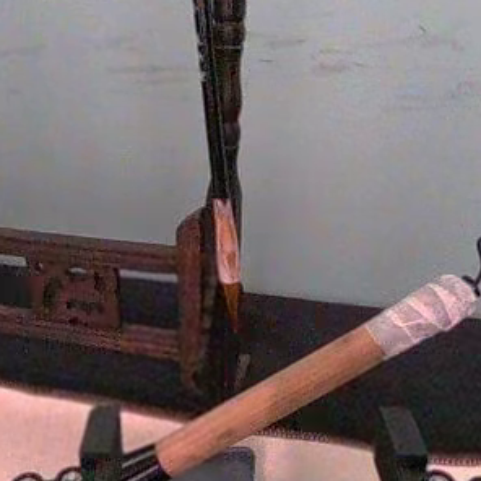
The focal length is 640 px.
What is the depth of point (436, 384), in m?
0.368
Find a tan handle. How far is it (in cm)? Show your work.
Pixel: (446, 301)
Opposite edges: (163, 466), (471, 287)
Apparent size = √((471 − 163)² + (466 − 287)²) = 356 px
Real size ≈ 11.5 cm
Depth = focal length × real size ÷ apparent size = 640 × 11.5 ÷ 356 = 20.7 cm
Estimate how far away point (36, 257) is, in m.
0.315
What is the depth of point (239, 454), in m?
0.248
